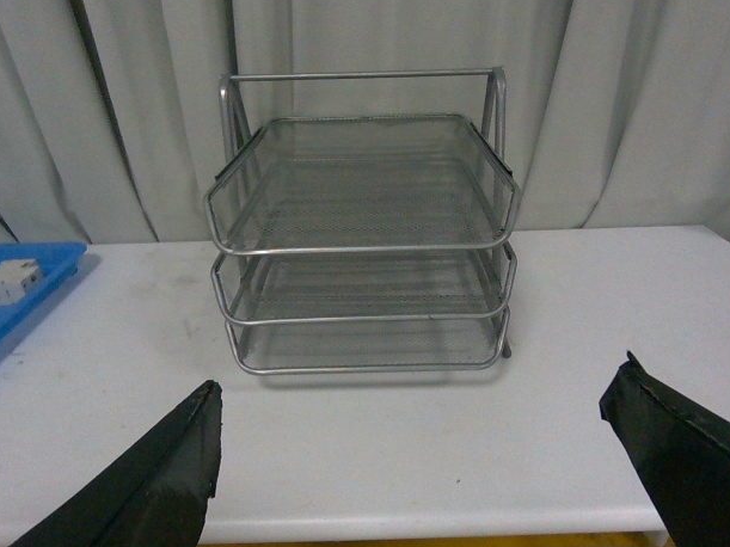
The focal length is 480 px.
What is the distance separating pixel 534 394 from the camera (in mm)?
460

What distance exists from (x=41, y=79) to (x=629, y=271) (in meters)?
0.805

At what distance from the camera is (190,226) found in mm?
731

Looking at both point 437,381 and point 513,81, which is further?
point 513,81

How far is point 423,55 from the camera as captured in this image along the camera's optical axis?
0.606m

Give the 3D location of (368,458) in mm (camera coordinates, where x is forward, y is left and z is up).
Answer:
(402, -3, -157)

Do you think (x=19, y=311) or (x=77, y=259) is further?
(x=77, y=259)

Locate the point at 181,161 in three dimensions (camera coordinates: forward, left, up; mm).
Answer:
(669, 261, 158)

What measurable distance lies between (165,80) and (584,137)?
0.567m

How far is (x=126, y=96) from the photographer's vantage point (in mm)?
613

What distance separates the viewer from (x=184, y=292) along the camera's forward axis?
630 mm

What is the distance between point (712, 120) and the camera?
2.076ft

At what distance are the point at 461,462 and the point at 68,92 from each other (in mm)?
645

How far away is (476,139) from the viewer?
1.798 feet

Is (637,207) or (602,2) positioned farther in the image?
(637,207)

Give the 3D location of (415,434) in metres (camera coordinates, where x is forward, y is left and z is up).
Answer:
(0.422, -0.045, -0.143)

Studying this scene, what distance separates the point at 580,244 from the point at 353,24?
1.445ft

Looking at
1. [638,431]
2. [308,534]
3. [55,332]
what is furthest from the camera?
[55,332]

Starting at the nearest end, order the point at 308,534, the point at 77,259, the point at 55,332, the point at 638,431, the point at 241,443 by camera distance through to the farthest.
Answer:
the point at 638,431, the point at 308,534, the point at 241,443, the point at 55,332, the point at 77,259

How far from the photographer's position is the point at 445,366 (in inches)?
18.26

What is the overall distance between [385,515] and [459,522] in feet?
0.181

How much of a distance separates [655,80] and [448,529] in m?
0.588

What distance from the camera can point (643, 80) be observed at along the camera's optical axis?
0.608 metres
